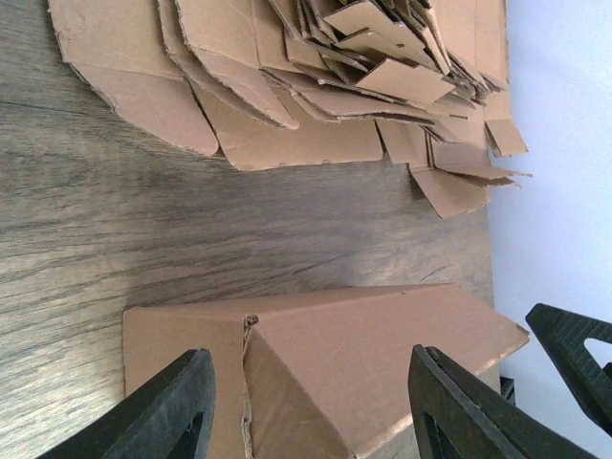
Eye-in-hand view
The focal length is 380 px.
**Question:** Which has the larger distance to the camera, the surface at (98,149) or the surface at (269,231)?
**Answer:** Between the surface at (98,149) and the surface at (269,231), the more distant from the lens is the surface at (269,231).

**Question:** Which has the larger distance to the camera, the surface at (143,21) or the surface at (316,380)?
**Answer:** Between the surface at (143,21) and the surface at (316,380), the more distant from the lens is the surface at (143,21).

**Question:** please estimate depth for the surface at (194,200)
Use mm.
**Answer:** The depth at the surface at (194,200) is 205 millimeters.

